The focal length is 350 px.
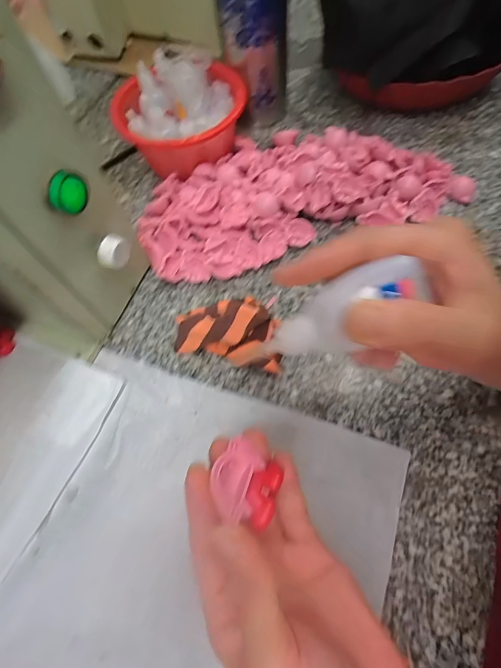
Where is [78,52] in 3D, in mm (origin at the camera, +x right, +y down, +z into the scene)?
(-271, -444, 558)

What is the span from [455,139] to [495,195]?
9.8 centimetres

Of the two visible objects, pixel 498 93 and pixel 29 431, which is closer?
pixel 29 431

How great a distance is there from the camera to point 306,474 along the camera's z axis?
273mm

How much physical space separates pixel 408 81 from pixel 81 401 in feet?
1.614

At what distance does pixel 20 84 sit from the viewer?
0.199 meters

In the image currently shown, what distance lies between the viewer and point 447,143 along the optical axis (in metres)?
0.435

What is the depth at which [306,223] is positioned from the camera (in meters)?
0.376

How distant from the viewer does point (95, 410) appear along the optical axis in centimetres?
31.3

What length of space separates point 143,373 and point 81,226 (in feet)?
0.444

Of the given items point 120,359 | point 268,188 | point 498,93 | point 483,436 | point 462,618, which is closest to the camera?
point 462,618

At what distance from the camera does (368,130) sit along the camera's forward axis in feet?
1.512

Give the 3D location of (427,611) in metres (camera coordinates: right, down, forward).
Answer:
(0.121, 0.191, 0.242)

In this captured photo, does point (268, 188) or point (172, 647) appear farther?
point (268, 188)

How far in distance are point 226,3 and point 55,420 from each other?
45.0 cm

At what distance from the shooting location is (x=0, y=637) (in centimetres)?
24.8

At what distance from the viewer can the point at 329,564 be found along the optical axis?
0.591 feet

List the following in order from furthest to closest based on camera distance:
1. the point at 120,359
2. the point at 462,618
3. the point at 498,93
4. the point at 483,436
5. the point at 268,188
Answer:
the point at 498,93
the point at 268,188
the point at 120,359
the point at 483,436
the point at 462,618

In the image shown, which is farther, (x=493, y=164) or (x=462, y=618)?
(x=493, y=164)

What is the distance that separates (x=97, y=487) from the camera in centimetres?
28.3

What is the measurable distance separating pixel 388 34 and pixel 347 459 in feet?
1.561

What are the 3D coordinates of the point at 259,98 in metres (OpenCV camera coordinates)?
(0.012, -0.291, 0.437)

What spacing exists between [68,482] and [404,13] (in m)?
0.589
